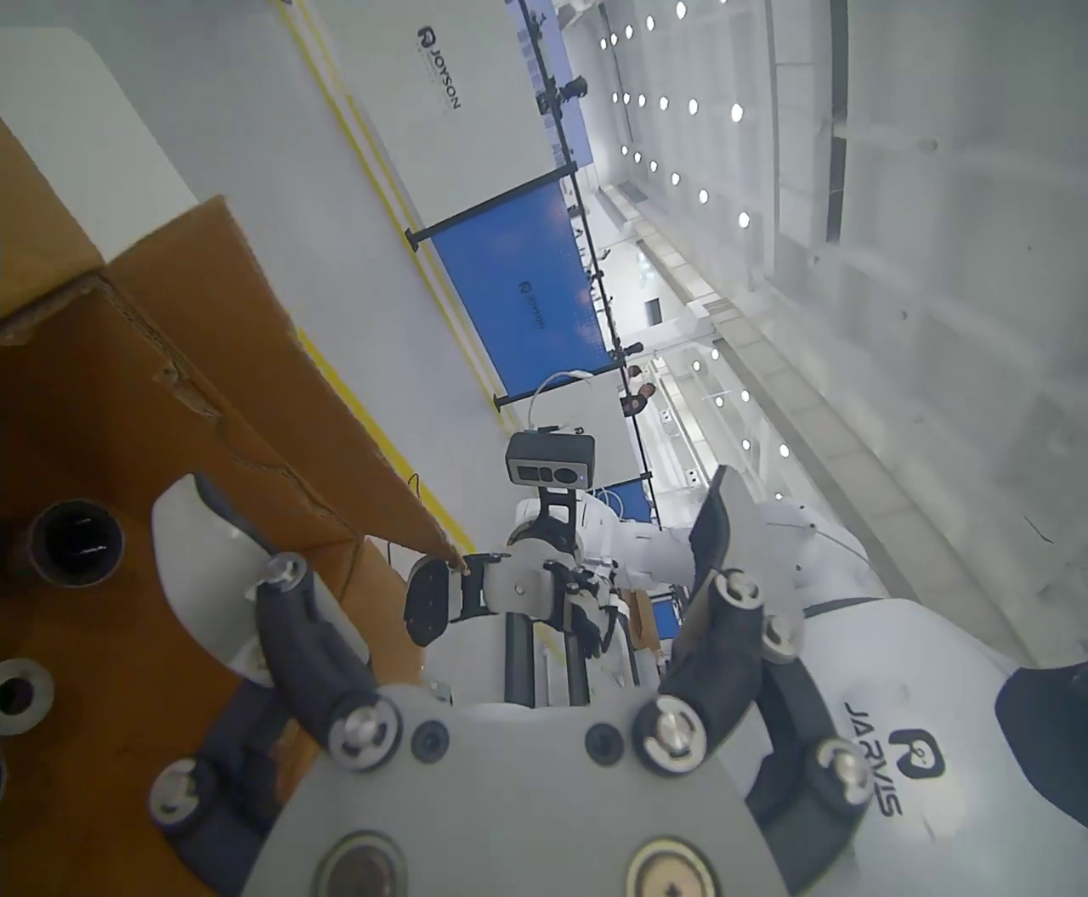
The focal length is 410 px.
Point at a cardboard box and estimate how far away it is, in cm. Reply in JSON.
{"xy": [153, 365], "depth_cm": 20.4}
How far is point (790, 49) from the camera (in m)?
3.688
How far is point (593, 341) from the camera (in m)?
3.199
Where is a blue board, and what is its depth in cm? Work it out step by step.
Pixel: (515, 269)
Edges: (493, 208), (565, 370)
Apparent size = sqrt((565 - 493)^2 + (370 - 208)^2) = 177 px
Physical size ≈ 129.7 cm
Distance from the camera = focal length * physical size / apparent size = 410 * 129.7 / 177 = 300.4 cm
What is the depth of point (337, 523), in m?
0.310
